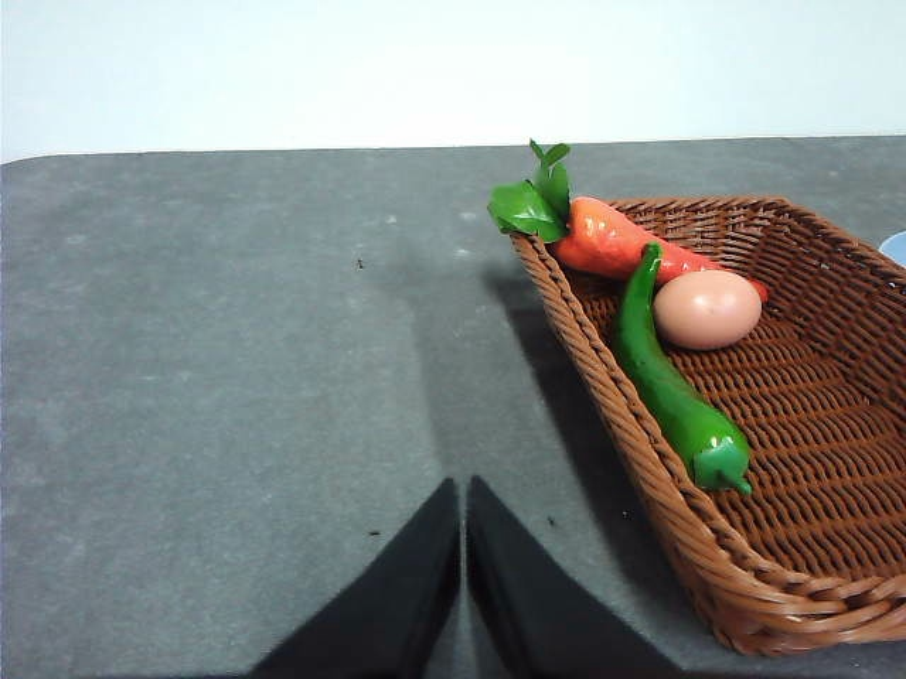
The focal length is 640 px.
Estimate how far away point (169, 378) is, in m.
0.359
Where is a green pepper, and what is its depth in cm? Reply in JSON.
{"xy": [673, 389], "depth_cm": 28.2}
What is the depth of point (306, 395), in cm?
34.9
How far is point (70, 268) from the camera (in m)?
0.468
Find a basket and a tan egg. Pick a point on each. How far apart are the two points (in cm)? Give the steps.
Basket: at (793, 426), depth ≈ 31.6 cm
Tan egg: at (707, 310), depth ≈ 34.2 cm
Gap across the image ≈ 6.6 cm
Depth gap = 34.2 - 31.6 = 2.6 cm
Straight-line distance = √(gap across the image² + depth gap²) = √(6.6² + 2.6²) = 7.1 cm
